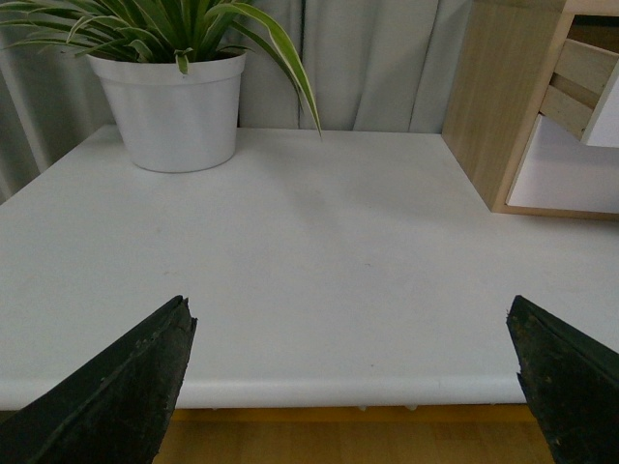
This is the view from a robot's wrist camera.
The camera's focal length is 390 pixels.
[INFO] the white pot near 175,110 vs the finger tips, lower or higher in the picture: Higher.
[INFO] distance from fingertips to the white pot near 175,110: 15.7in.
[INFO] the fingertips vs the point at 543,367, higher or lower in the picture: Higher.
